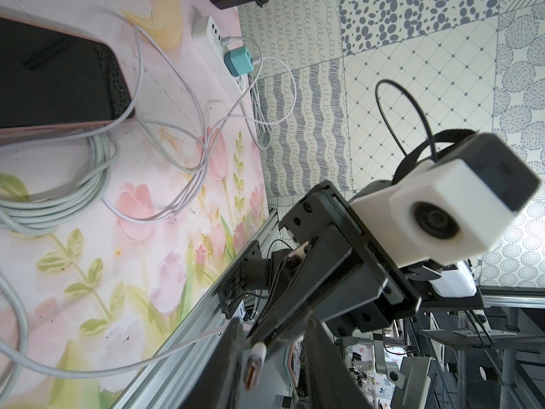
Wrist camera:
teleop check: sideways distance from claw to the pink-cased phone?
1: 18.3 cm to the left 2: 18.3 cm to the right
1: 18.3 cm to the left
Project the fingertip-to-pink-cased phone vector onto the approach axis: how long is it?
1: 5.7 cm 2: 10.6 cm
2: 10.6 cm
